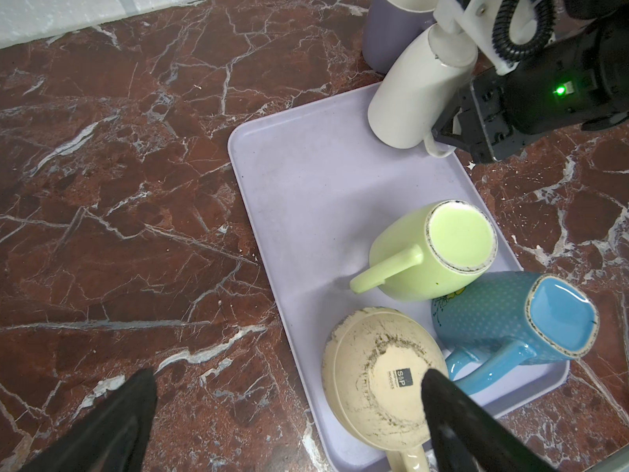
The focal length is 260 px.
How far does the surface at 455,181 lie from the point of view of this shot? It's roughly 35.5 cm from the lens.
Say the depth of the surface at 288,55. Depth: 39.1 cm.
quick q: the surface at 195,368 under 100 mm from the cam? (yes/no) No
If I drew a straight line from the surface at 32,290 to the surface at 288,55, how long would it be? approx 42.6 cm
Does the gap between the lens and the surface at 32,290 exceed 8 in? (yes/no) Yes
